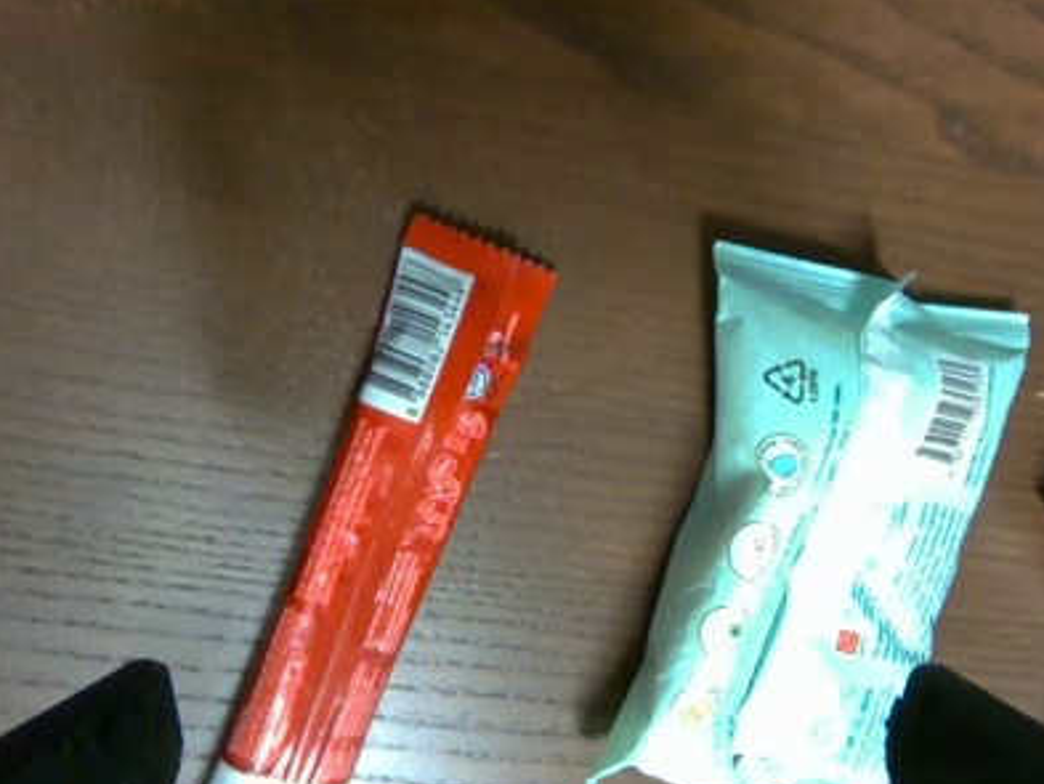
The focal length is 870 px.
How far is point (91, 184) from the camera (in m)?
0.167
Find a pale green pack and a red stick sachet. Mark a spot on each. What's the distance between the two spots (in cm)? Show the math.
Pale green pack: at (824, 567), depth ~ 19.1 cm
Red stick sachet: at (378, 567), depth ~ 18.4 cm
Gap in the image plane ~ 9.8 cm
Depth gap = 19.1 - 18.4 = 0.7 cm
Total distance = sqrt(gap in the image plane**2 + depth gap**2) = sqrt(9.8**2 + 0.7**2) = 9.8 cm
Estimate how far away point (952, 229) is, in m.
0.207
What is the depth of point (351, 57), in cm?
17.2
